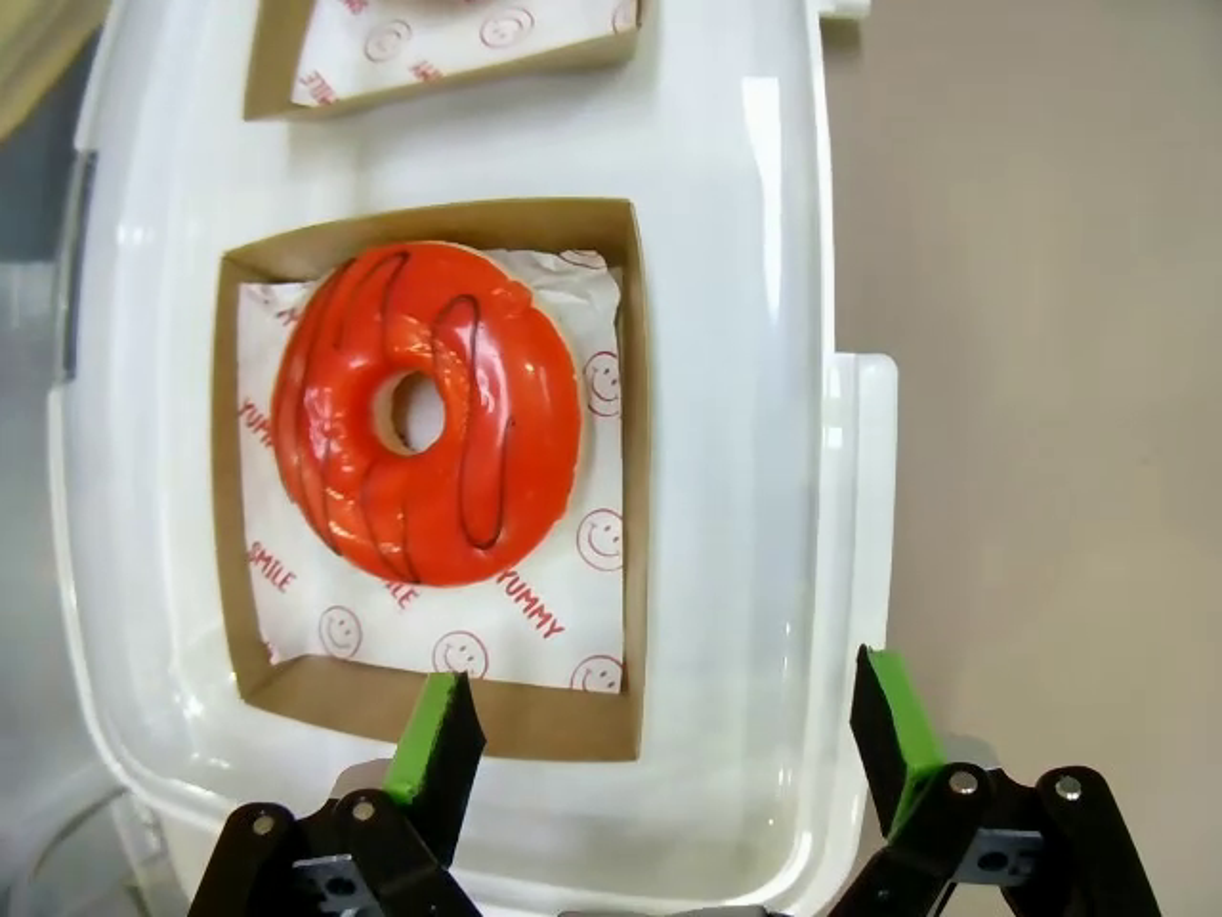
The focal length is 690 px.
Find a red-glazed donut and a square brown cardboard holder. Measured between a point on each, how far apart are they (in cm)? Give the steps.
Red-glazed donut: at (447, 514), depth ≈ 16.9 cm
Square brown cardboard holder: at (548, 725), depth ≈ 18.8 cm
Difference in the image plane ≈ 6.6 cm
Depth difference = 18.8 - 16.9 = 1.9 cm
Total distance = √(difference in the image plane² + depth difference²) = √(6.6² + 1.9²) = 6.9 cm
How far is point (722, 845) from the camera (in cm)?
19.9
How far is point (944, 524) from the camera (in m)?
0.186
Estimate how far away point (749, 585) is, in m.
0.193
